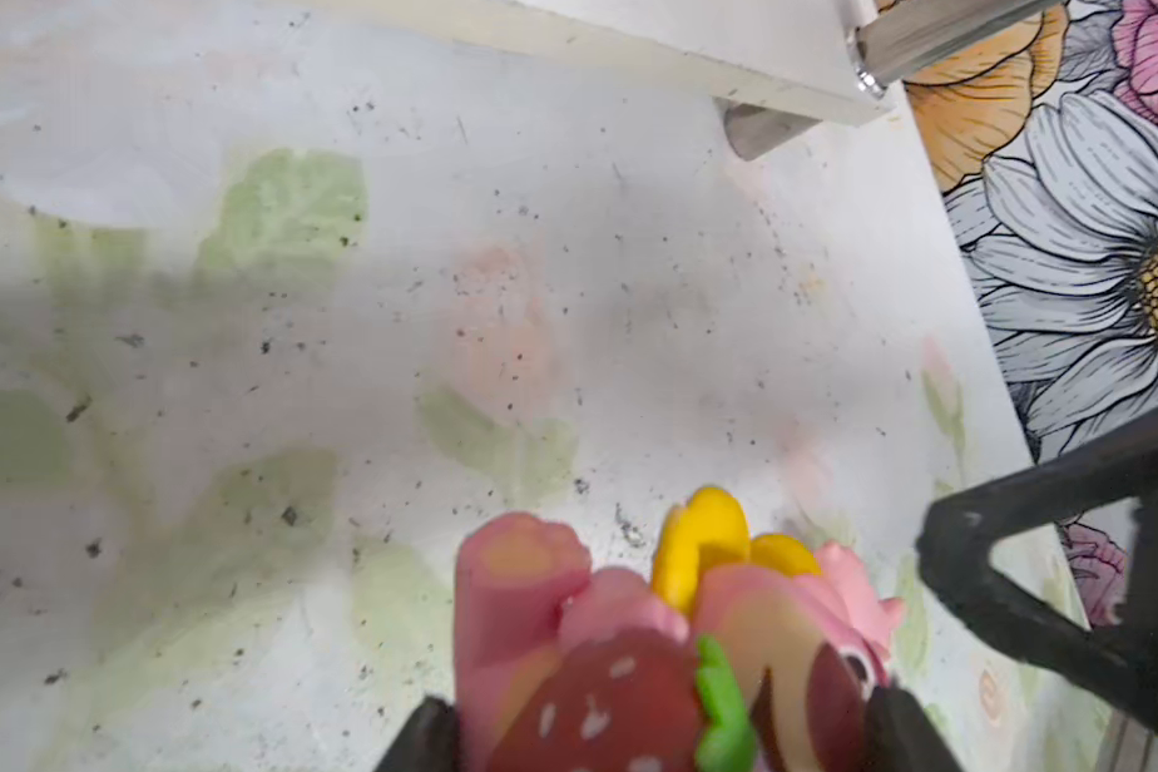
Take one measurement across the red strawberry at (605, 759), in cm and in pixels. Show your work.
Real span ≈ 1.9 cm
Opposite edges: (489, 771), (693, 750)
Span in the image = √((693 - 489)² + (771 - 750)²) = 205 px
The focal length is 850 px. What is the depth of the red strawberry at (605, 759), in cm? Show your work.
Depth = focal length × real span / span in the image = 850 × 1.9 / 205 = 7.9 cm
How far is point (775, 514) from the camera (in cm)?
31.3
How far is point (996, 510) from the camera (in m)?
0.162
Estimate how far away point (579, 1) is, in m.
0.198
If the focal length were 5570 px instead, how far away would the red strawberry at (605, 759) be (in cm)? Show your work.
Depth = focal length × real span / span in the image = 5570 × 1.9 / 205 = 51.6 cm
